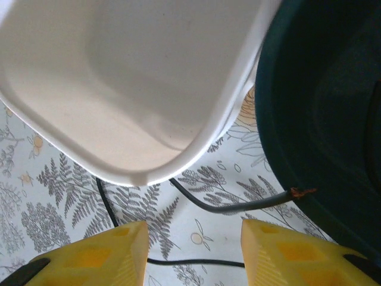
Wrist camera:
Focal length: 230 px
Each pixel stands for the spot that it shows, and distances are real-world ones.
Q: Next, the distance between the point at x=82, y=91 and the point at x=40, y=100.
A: My estimate is 4.0 centimeters.
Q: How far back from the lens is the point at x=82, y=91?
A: Depth: 17.7 centimeters.
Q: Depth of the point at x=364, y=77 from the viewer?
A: Around 11.1 centimeters.
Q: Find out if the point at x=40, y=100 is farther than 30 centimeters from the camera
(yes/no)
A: no
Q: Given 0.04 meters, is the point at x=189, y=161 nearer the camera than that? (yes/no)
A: no
